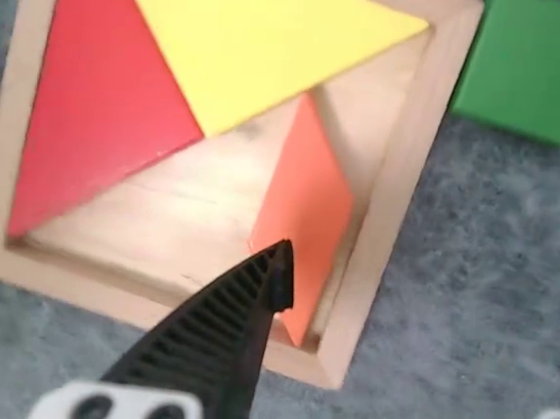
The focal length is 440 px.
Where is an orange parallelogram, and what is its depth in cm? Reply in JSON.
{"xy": [308, 186], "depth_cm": 13.8}
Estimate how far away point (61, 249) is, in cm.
14.8
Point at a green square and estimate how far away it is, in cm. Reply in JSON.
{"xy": [533, 62], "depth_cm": 12.2}
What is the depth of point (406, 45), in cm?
13.0
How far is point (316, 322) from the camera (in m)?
0.145
